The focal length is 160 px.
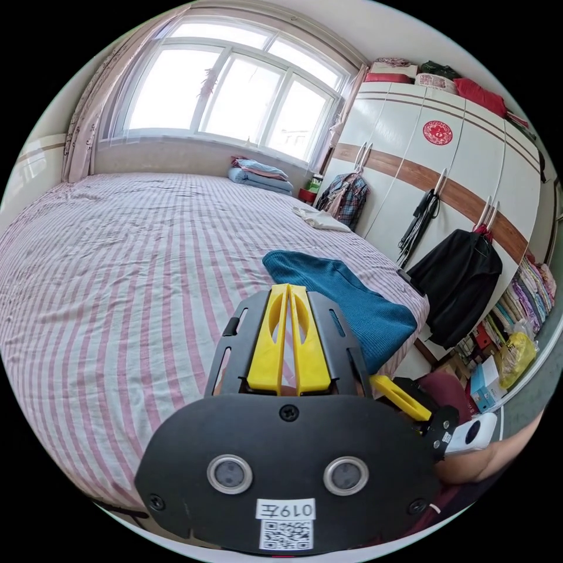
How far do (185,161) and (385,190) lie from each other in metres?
2.380

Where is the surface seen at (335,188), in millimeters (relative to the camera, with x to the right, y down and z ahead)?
(657, -1239, 1854)

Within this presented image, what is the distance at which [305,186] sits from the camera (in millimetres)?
2526

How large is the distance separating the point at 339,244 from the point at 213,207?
68.0 centimetres

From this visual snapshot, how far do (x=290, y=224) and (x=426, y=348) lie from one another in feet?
6.104

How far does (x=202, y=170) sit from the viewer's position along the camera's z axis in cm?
159.1

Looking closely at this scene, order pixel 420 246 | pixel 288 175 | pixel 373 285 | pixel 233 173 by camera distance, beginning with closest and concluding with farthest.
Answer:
pixel 373 285
pixel 420 246
pixel 233 173
pixel 288 175

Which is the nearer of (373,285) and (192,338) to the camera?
(192,338)

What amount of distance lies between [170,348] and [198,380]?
6.9 centimetres

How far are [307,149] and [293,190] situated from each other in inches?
35.73

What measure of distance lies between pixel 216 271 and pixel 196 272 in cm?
4.9

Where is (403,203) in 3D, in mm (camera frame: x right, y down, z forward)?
(1293, -879, 1382)

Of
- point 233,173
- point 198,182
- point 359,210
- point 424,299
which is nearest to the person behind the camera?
point 424,299

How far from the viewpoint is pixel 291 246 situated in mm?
633

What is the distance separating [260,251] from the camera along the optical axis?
518mm

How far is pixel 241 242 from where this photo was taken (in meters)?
0.527

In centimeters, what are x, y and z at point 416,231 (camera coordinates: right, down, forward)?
(133.9, -54.0, 129.2)

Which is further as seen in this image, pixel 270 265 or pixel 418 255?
pixel 418 255

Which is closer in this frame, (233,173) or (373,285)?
(373,285)

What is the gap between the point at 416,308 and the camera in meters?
0.574

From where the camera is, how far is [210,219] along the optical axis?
1.978 ft

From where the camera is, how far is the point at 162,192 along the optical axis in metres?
0.734

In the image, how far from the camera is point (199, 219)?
57.3 centimetres
